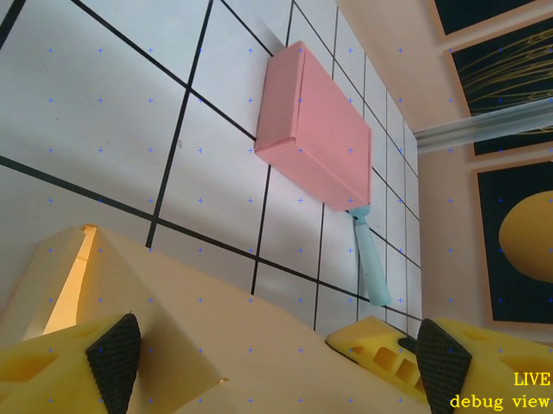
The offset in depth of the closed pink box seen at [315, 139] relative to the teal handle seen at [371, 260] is -5.0 inches.
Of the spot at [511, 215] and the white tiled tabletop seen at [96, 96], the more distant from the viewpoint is the spot at [511, 215].
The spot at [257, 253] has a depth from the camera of 11.1 inches.
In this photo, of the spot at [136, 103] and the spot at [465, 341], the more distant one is the spot at [136, 103].
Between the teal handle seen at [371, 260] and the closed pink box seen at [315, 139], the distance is 7.7 inches.
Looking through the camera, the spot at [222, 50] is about 11.0 inches away.
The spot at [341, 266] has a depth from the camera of 15.8 inches.
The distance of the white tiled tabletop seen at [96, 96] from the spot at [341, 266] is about 12.1 inches.
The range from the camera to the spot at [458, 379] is 2.9 inches.
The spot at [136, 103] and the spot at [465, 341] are 8.2 inches apart.
